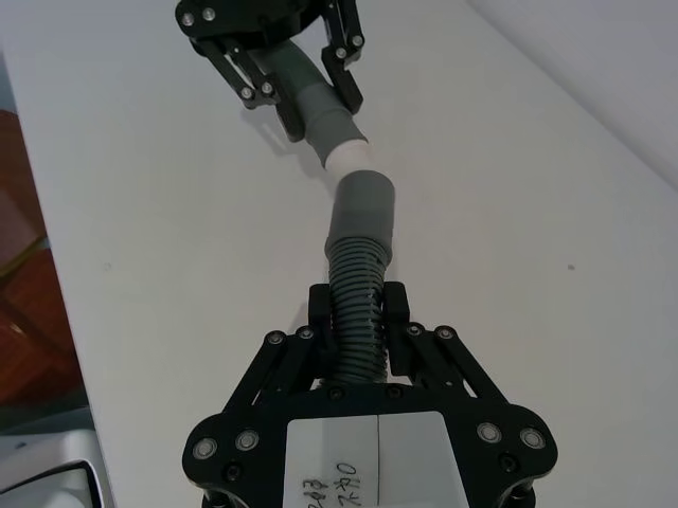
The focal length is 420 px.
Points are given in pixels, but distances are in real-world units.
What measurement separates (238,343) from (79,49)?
31.4 cm

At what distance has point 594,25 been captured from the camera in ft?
1.30

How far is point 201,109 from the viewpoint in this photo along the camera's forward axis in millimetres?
347

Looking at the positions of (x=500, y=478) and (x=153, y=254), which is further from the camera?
(x=153, y=254)

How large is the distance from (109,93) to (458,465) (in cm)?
38.3

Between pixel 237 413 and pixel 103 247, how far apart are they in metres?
0.22

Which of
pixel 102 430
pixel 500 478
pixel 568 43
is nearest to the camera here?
pixel 500 478

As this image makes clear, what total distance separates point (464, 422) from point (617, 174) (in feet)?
1.12

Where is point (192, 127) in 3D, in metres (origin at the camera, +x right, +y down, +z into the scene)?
(-0.121, -0.103, 0.337)

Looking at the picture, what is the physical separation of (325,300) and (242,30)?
0.12m

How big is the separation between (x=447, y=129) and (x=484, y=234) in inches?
4.23

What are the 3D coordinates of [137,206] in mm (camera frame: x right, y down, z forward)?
(-148, -34, 300)

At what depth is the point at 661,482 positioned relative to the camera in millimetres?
237

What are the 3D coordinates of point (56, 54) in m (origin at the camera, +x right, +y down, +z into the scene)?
(-0.251, -0.177, 0.364)

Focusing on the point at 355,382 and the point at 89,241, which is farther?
the point at 89,241

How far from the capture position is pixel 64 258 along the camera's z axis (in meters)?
0.28

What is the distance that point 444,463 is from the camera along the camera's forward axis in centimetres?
9.9

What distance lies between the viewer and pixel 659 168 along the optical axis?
364 mm

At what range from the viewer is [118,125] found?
33.3cm

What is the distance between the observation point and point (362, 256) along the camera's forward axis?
170mm

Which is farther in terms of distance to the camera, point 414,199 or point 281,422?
point 414,199

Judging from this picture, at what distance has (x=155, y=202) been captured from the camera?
303 millimetres

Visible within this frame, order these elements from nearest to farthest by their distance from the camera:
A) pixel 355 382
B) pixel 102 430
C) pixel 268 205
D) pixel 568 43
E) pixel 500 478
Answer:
pixel 500 478
pixel 355 382
pixel 102 430
pixel 268 205
pixel 568 43
